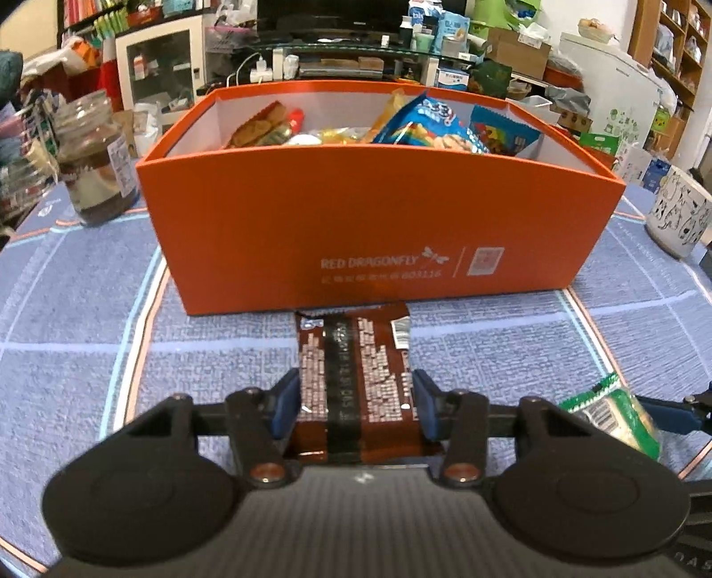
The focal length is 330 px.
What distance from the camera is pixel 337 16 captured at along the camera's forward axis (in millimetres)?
1178

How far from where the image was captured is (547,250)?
19.8 centimetres

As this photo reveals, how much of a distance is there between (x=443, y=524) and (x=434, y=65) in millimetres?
1587

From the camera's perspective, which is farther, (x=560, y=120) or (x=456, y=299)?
(x=560, y=120)

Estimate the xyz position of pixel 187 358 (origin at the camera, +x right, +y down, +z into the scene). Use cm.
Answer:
(-10.5, 3.7, 17.1)

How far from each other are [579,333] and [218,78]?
1.623 m

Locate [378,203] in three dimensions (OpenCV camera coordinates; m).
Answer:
(0.005, -0.043, 0.153)

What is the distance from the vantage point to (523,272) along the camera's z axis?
0.210 m

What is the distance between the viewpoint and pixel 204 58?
1074 mm

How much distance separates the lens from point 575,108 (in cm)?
124.6

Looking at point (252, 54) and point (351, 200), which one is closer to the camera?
point (351, 200)

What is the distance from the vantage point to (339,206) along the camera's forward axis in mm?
151

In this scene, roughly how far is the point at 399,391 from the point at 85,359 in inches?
7.88

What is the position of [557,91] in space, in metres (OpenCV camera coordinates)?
(0.959, -1.025, 1.230)

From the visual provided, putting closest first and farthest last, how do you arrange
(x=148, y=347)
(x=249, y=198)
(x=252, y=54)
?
(x=249, y=198)
(x=148, y=347)
(x=252, y=54)

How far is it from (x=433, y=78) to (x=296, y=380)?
1.523 m

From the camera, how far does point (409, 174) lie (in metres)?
0.143

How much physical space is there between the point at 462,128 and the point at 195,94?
1538 mm

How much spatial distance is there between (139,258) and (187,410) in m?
0.204

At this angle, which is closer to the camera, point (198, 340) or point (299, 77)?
point (198, 340)

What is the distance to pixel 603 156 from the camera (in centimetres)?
128.5

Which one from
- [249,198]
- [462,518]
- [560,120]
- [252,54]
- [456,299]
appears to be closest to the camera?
[462,518]

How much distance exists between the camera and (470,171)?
0.478ft
